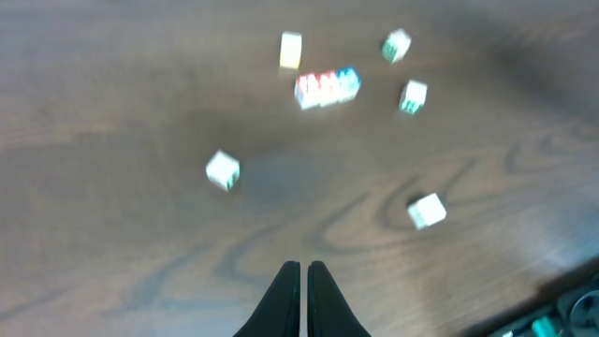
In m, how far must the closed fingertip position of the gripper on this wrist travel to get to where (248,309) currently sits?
0.281

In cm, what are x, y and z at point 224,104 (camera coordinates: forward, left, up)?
(43.7, 11.2, 9.2)

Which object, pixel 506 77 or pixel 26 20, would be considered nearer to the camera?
pixel 26 20

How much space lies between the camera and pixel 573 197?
0.460 m

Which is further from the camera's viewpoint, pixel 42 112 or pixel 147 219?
pixel 42 112

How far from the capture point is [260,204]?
1.274 ft

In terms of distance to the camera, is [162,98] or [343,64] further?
[343,64]

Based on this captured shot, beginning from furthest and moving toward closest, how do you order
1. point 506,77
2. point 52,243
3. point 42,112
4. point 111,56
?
point 506,77 → point 111,56 → point 42,112 → point 52,243

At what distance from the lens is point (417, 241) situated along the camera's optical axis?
0.399 metres

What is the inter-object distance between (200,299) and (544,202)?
0.497 metres

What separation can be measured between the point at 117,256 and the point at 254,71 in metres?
0.310

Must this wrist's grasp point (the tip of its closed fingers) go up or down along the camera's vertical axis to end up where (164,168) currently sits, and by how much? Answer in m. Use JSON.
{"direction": "up", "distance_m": 0.033}

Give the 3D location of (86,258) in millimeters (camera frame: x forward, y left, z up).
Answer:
(336, 241, -101)

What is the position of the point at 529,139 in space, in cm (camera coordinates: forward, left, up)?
(49.2, -37.1, 4.7)

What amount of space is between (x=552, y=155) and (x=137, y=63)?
26.07 inches

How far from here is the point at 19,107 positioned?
0.392 meters

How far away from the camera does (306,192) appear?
1.323 ft

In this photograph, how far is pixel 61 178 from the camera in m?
0.365

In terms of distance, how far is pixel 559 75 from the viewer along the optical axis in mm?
561

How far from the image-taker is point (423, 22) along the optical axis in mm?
565

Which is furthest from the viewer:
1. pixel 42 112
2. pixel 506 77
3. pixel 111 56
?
pixel 506 77

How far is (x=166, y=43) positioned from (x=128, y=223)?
0.279 metres

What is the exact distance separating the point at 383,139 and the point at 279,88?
0.174m

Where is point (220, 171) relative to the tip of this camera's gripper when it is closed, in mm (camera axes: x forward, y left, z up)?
(270, 97, 30)

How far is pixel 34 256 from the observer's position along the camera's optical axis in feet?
1.081

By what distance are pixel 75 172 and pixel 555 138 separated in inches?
28.18

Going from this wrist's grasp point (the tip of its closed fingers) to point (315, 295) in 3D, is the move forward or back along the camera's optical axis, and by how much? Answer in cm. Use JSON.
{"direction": "back", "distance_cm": 2.6}
